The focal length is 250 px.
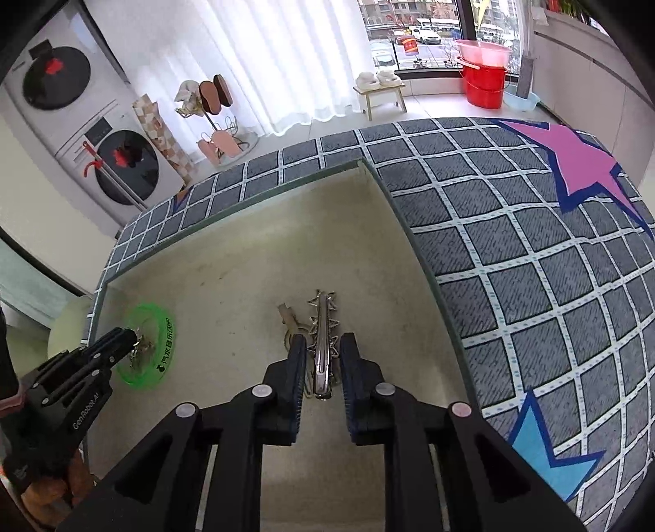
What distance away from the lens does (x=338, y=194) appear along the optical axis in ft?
0.55

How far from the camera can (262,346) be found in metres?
0.14

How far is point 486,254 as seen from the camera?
0.13m

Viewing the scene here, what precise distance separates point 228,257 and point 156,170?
5.337 feet

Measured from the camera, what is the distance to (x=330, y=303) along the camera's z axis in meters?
0.14

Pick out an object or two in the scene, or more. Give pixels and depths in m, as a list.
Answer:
- grid-patterned cloth [512, 246]: 0.127 m
- silver clip [321, 348]: 0.123 m

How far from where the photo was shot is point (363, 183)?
0.16 metres

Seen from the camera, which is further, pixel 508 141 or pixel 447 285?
pixel 508 141

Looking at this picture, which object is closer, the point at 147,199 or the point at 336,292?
the point at 336,292

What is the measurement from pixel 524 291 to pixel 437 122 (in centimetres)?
19.6

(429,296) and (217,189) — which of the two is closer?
(429,296)

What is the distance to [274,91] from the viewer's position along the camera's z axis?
1.25 meters

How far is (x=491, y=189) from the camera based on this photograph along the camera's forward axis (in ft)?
0.49

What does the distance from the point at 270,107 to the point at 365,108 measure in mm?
618

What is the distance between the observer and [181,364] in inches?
6.11

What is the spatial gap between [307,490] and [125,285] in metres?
0.25

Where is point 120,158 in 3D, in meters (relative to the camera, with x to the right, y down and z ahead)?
(-1.165, -0.699, 0.985)

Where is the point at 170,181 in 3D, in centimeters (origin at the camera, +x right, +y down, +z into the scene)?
(-101.7, -66.3, 139.6)
